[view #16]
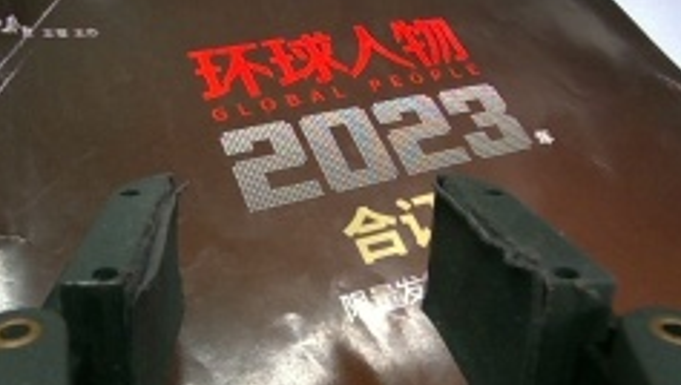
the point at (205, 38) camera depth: 16.1 cm
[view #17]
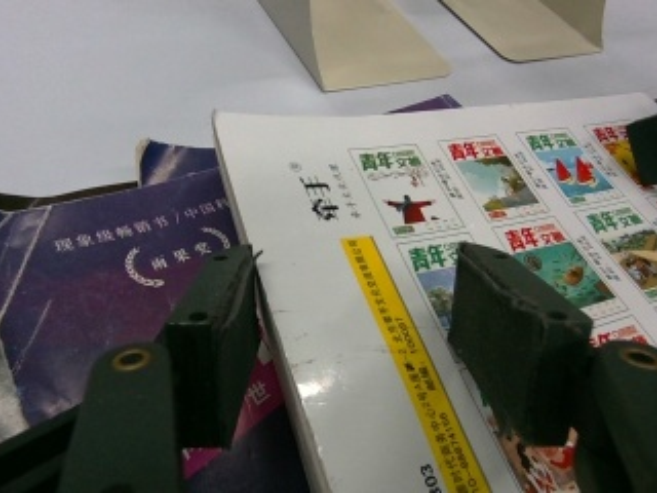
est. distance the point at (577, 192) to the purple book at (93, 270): 15.3 cm
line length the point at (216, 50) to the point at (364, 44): 8.5 cm
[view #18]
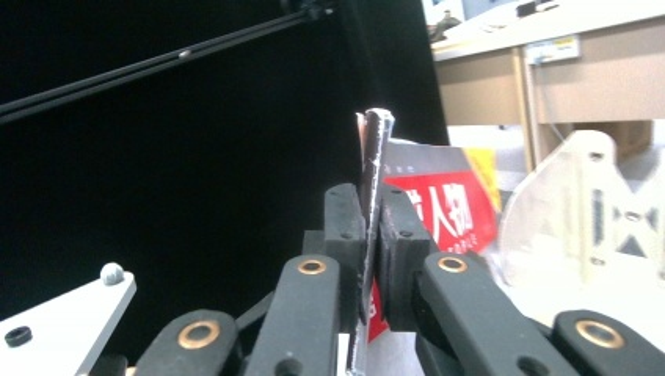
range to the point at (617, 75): 120.2 cm
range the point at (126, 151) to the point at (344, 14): 92.1 cm
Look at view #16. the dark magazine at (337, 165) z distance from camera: 14.8 cm
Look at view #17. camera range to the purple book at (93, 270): 11.6 cm
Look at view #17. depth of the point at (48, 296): 10.7 cm
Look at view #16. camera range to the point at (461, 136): 16.4 cm
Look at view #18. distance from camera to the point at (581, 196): 29.9 cm
